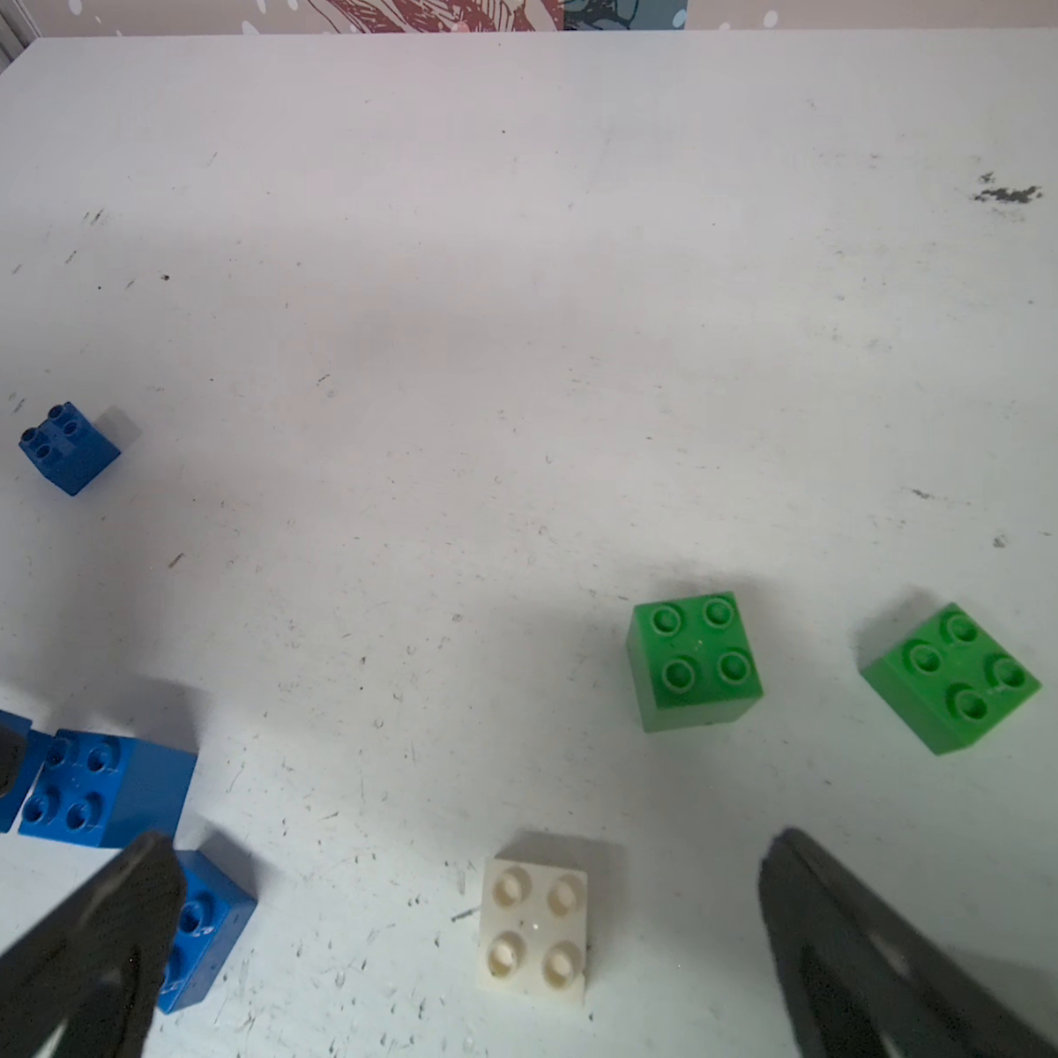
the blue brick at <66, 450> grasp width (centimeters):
3.6
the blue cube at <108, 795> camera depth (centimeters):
19.2
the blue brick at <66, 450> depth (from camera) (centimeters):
29.3
